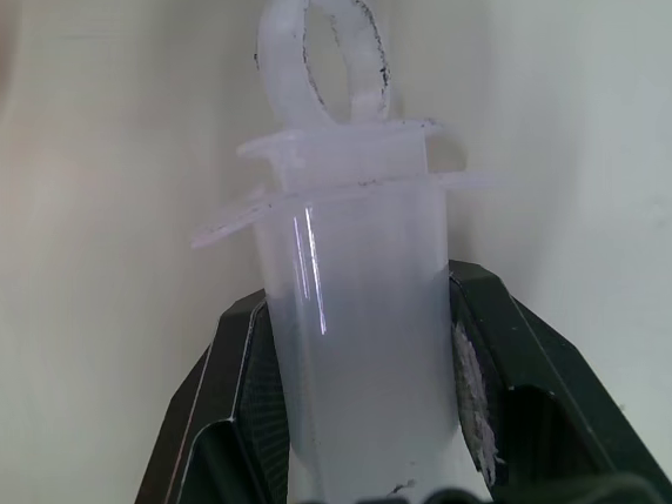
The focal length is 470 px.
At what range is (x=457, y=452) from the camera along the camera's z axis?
82 millimetres

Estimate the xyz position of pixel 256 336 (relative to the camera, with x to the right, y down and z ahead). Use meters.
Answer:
(-0.013, 0.014, 0.075)

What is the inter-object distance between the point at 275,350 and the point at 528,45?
0.08 metres

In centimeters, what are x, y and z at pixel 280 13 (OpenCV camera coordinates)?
(-0.9, -3.7, 7.1)

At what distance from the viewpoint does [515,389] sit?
6.2 cm

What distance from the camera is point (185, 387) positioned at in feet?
0.22

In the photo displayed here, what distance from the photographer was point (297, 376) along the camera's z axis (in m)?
0.08

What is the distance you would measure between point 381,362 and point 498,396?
21mm

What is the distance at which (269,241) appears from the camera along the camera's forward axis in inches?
3.06

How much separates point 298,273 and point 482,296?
0.03 meters

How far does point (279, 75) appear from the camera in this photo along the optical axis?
74 millimetres

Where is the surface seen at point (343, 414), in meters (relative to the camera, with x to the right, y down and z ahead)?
(0.001, 0.028, 0.079)

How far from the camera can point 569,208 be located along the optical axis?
0.313ft

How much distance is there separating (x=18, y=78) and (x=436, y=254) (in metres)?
0.10

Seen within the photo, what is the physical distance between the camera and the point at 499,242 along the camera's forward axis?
3.79 inches

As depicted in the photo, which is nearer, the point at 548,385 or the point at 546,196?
the point at 548,385

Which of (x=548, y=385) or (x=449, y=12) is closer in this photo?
(x=548, y=385)

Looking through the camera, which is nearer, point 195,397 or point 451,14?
point 195,397

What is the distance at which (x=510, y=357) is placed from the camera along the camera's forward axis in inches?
2.53

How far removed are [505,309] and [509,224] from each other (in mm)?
29

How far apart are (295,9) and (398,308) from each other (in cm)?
5.0
